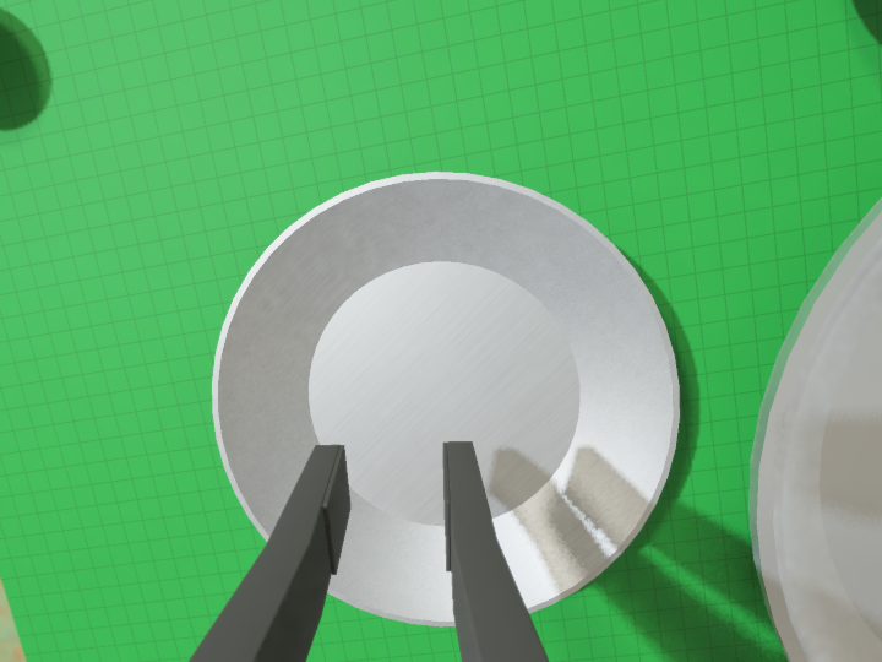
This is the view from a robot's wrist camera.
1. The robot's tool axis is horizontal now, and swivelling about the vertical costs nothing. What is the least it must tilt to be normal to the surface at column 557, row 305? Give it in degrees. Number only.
56
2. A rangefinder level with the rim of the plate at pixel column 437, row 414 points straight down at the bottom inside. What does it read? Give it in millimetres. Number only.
17
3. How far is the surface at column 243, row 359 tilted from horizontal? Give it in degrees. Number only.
37
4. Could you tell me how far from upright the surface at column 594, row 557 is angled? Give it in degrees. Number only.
49
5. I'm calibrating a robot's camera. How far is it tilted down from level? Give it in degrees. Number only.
81
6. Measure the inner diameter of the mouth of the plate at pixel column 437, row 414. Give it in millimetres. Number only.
141
